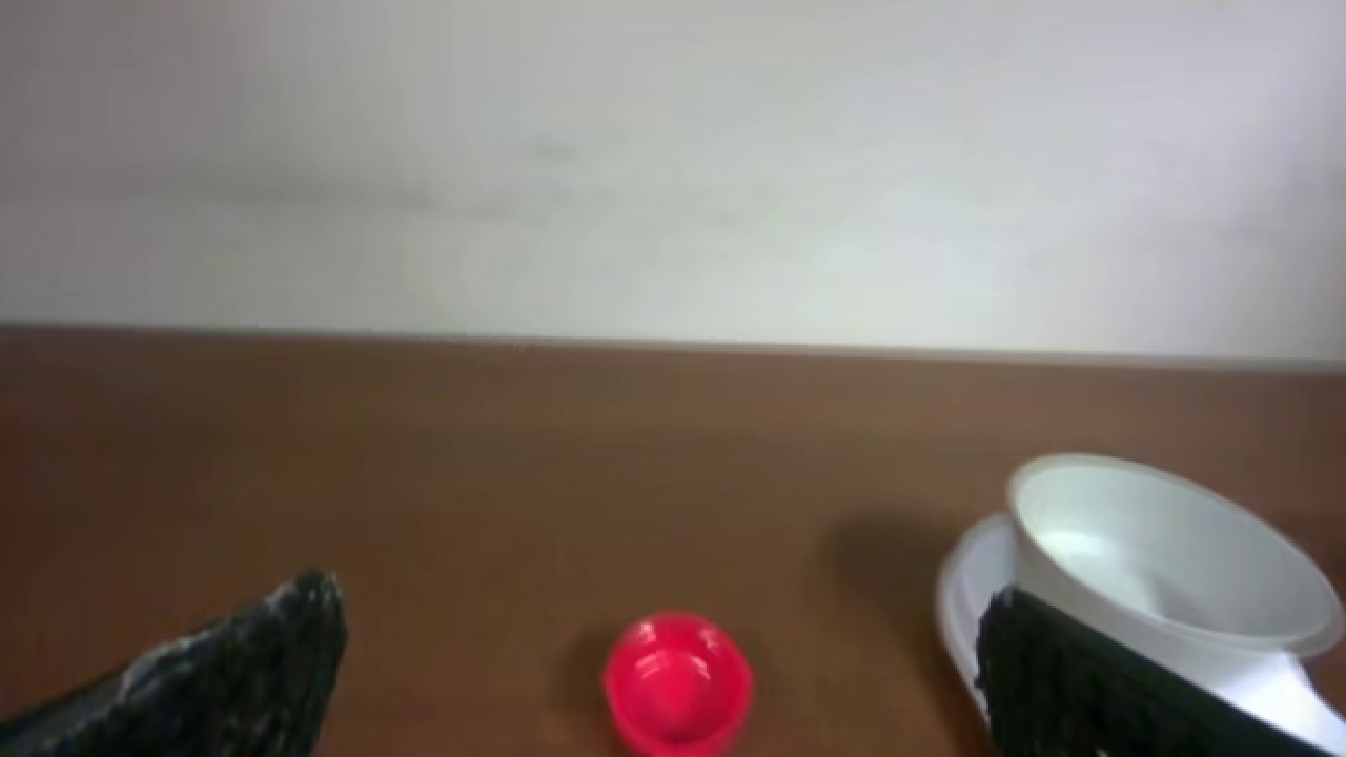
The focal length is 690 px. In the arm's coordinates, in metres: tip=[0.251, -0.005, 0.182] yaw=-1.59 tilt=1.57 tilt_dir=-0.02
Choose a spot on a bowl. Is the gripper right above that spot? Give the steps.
Bowl: pixel (680, 673)
Spot straight below the gripper: below the image
Offset right in the image: about 0.013 m
Offset up in the image: about 0.150 m
Image right, in the arm's axes = (cos(yaw), sin(yaw)) = (cos(-1.59), sin(-1.59)) = (-0.019, -1.000)
Image up, in the arm's axes = (-sin(yaw), cos(yaw)) = (1.000, -0.019)
Move = offset right * image right + offset up * image up = 0.013 * (-0.019, -1.000) + 0.150 * (1.000, -0.019) = (0.150, -0.016) m
New position = tip + move = (0.251, -0.005) + (0.150, -0.016) = (0.401, -0.021) m
Length of the move = sqrt(0.150^2 + (-0.016)^2) = 0.151 m
Lined up (within 0.02 m)? 0.151 >= 0.02, so no
